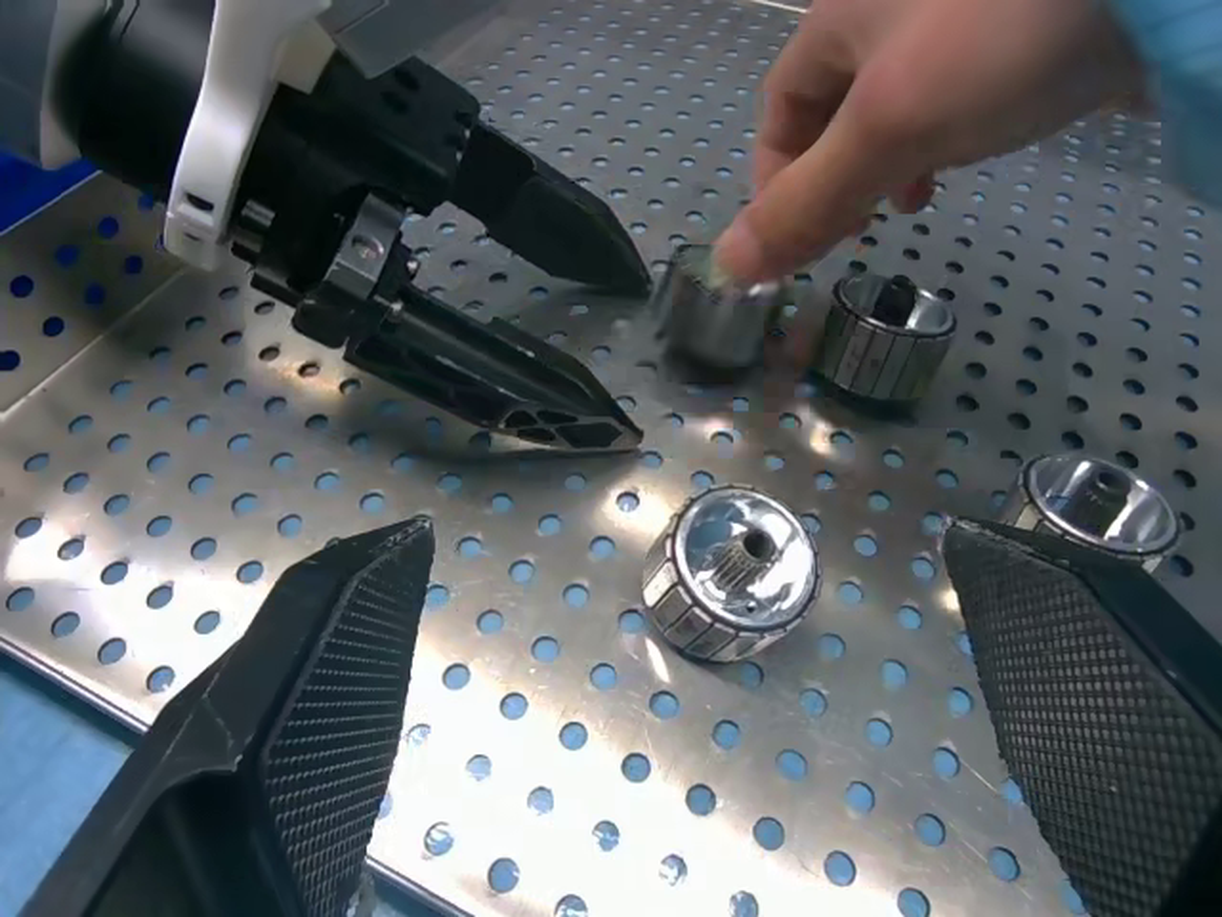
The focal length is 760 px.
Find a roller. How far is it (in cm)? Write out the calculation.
Pixel: (730, 574)
Endpoints: (667, 638), (791, 513)
Span in the image = sqrt((791 - 667)^2 + (638 - 513)^2) = 176 px
Physical span ≈ 4.0 cm
Distance = focal length * physical span / span in the image = 760 * 4.0 / 176 = 17.3 cm
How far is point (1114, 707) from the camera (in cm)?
6.9
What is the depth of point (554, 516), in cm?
20.0
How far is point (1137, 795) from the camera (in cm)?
6.6
